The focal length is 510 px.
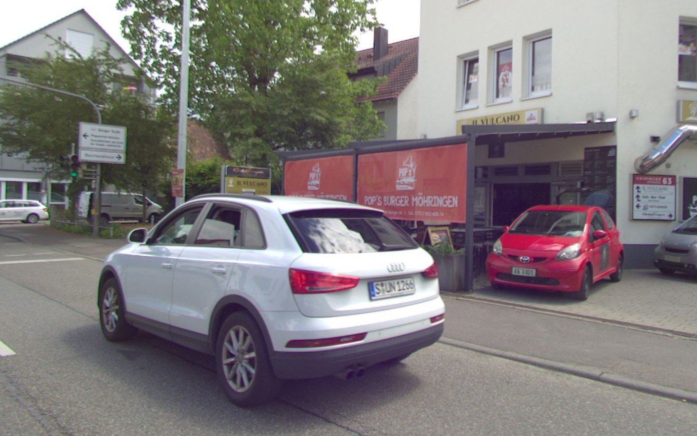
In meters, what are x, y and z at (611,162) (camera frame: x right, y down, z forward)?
(6.18, -1.26, 11.38)

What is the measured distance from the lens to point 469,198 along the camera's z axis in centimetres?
843

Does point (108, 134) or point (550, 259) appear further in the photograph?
point (108, 134)

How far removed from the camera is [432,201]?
30.5 ft

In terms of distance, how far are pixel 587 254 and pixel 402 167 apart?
12.7 feet

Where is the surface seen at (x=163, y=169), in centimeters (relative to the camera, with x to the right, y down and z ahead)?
(-1025, -269, 2904)

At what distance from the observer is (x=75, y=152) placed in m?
21.8

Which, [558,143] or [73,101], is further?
[73,101]

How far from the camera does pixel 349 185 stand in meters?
11.5

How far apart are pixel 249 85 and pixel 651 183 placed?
16946 millimetres

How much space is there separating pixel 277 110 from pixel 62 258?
805cm

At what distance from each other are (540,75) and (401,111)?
48.3 ft

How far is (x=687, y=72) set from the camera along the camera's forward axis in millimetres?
11650

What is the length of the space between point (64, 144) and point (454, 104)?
1505 cm

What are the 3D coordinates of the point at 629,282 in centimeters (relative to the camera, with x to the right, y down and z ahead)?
(533, 119, 927)

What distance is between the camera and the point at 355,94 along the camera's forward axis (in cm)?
2200

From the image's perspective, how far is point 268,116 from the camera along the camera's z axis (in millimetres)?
20100

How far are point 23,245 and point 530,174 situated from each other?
1686 centimetres

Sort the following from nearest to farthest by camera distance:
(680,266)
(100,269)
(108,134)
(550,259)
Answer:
(550,259) < (680,266) < (100,269) < (108,134)

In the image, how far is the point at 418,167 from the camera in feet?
31.4

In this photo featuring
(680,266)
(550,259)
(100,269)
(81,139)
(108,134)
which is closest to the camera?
(550,259)

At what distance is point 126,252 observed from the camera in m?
15.5

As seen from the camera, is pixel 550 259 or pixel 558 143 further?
pixel 558 143
